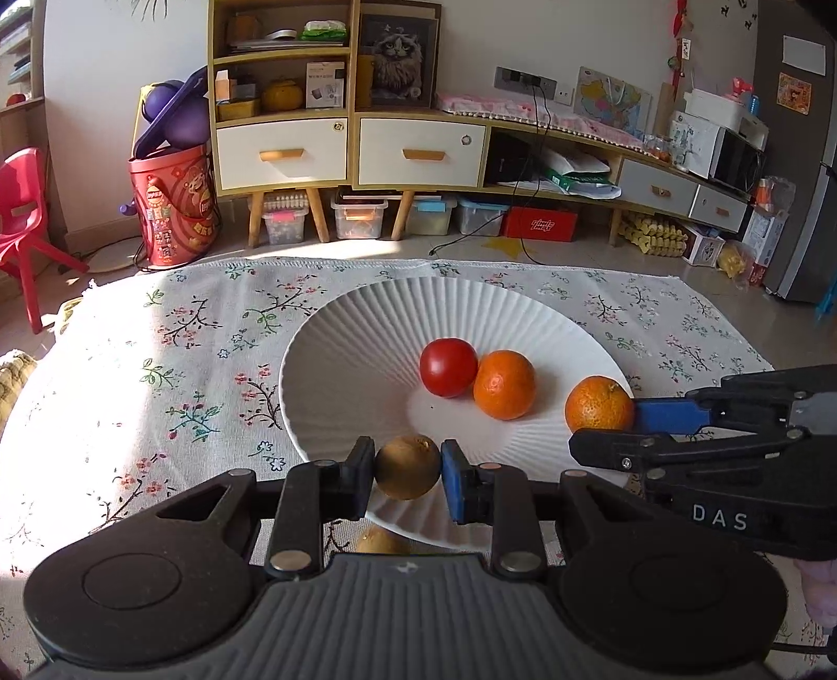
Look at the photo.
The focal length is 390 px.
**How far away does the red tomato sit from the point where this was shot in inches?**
The red tomato sits about 9.3 inches away.

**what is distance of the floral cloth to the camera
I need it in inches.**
Roughly 9.7 inches.

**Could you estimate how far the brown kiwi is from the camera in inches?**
I'd say 5.4 inches.

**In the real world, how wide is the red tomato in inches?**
It measures about 1.5 inches.

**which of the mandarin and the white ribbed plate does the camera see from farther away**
The white ribbed plate, I'd say.

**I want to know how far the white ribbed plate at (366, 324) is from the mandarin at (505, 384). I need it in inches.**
Roughly 4.0 inches.

